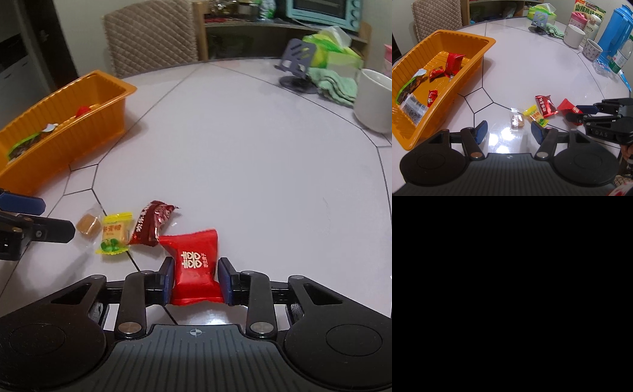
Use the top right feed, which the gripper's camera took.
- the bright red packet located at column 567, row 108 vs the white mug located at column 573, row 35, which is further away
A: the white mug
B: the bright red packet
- A
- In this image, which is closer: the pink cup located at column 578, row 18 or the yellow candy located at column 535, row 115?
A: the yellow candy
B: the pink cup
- A
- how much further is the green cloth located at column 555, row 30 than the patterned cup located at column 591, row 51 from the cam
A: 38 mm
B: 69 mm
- B
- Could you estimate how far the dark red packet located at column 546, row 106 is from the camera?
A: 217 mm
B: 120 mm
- A
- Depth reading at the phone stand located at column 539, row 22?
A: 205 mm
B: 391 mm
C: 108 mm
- B
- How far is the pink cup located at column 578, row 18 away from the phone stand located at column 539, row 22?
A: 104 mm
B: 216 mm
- B
